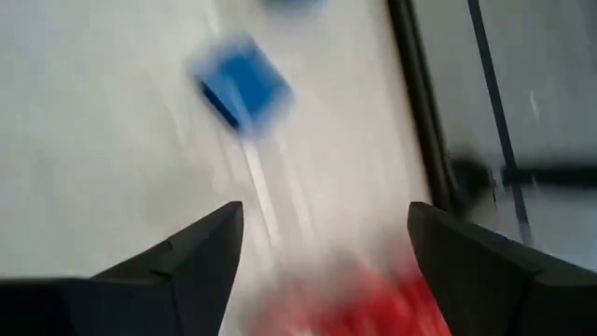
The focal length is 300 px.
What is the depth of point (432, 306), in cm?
26.5
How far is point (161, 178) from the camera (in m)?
0.250
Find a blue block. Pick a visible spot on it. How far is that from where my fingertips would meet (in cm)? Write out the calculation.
Where the fingertips would meet: at (327, 219), depth ≈ 10.9 cm
Blue block: at (243, 84), depth ≈ 24.1 cm
Ahead = object depth − fingertip depth = 24.1 − 10.9 = 13.2 cm
Right of the fingertips ≈ -5.3 cm
Down from the fingertips ≈ -8.4 cm
Straight-line distance = √(ahead² + right² + down²) = √(13.2² + (-5.3)² + (-8.4)²) = 16.5 cm
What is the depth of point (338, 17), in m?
0.307
